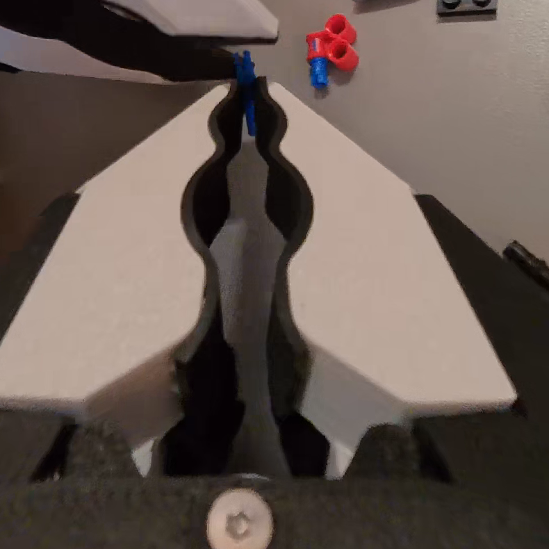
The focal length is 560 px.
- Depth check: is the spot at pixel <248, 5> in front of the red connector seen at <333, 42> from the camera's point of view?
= yes
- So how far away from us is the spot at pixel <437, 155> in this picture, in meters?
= 0.153
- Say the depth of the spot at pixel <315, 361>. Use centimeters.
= 7.4
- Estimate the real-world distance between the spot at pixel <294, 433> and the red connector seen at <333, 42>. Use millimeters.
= 112
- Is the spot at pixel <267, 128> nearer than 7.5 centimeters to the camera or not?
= no
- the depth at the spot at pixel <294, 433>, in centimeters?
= 17.1
